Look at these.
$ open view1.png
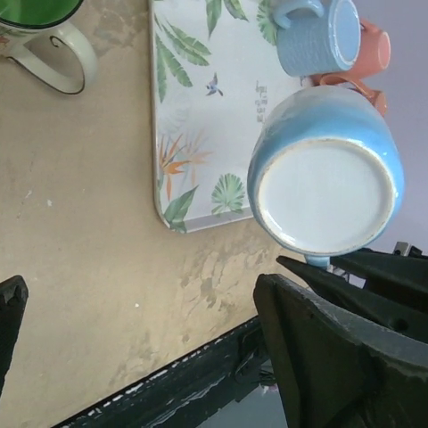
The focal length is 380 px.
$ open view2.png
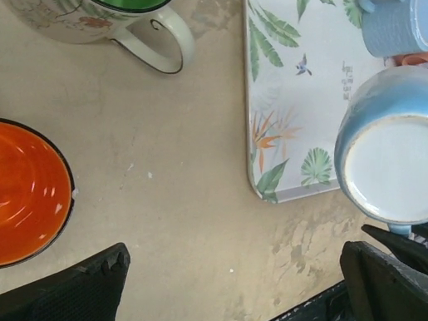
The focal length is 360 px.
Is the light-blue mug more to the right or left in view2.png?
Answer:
right
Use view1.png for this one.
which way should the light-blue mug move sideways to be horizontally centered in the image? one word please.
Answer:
left
